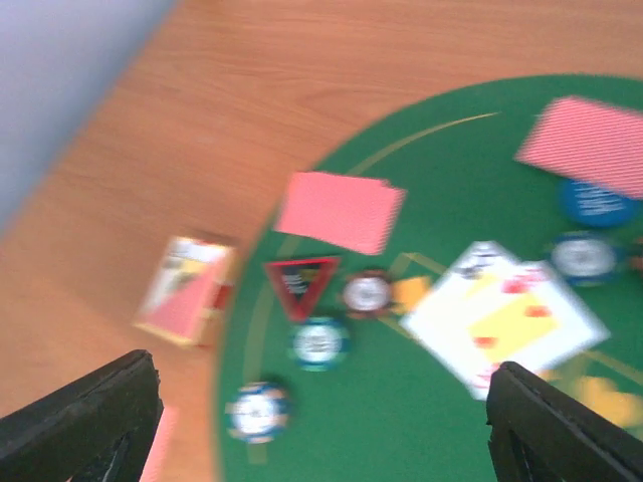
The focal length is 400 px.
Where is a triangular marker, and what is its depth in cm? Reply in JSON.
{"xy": [299, 280], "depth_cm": 32.8}
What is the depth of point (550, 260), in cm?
28.0
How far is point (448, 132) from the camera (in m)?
0.347
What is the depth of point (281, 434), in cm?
29.4
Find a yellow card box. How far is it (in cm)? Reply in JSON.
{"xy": [193, 276], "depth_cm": 35.3}
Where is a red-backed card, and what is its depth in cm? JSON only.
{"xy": [584, 140], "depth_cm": 30.2}
